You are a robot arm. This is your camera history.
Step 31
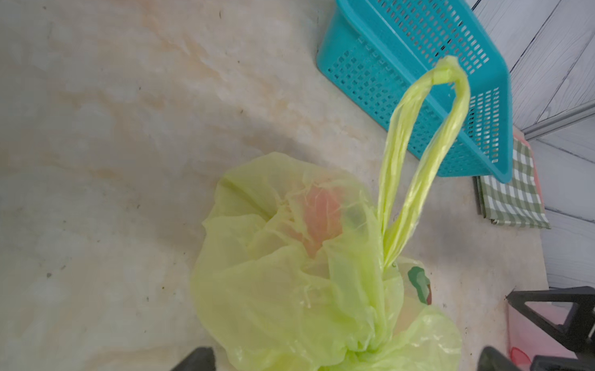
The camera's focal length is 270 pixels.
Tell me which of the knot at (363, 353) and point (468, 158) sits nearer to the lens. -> Of the knot at (363, 353) and point (468, 158), nearest the camera position is the knot at (363, 353).
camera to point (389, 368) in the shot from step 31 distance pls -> The depth of point (389, 368) in the shot from step 31 is 0.128 m.
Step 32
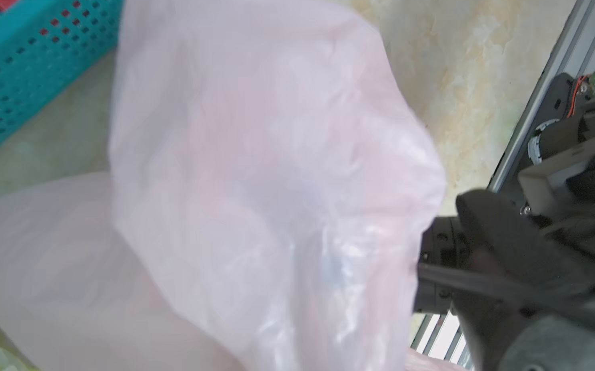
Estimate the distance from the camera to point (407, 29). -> Point (407, 29) has a depth from the camera of 0.335 m.
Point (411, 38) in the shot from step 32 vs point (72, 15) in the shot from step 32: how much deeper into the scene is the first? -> The extra depth of point (411, 38) in the shot from step 32 over point (72, 15) in the shot from step 32 is 0.092 m.
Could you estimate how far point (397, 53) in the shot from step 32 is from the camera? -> The distance between the lens and point (397, 53) in the shot from step 32 is 0.333 m.
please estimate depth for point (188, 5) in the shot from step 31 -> From where the picture was taken, point (188, 5) in the shot from step 31 is about 0.301 m away.
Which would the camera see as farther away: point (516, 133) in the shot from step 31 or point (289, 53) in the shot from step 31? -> Of point (516, 133) in the shot from step 31 and point (289, 53) in the shot from step 31, the one with the larger depth is point (516, 133) in the shot from step 31.
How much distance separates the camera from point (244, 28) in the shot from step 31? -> Point (244, 28) in the shot from step 31 is at a depth of 0.328 m.
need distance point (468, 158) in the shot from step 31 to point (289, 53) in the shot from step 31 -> Going straight from point (468, 158) in the shot from step 31 to point (289, 53) in the shot from step 31 covers 0.276 m.
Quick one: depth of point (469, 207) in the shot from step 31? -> Looking through the camera, point (469, 207) in the shot from step 31 is about 0.475 m away.
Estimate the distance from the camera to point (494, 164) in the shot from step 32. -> The camera's distance to point (494, 164) in the shot from step 32 comes out to 0.326 m.
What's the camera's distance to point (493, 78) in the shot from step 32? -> The depth of point (493, 78) in the shot from step 32 is 0.336 m.
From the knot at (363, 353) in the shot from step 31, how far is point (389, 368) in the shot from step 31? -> distance from the knot at (363, 353) in the shot from step 31 to point (389, 368) in the shot from step 31 is roughly 0.016 m
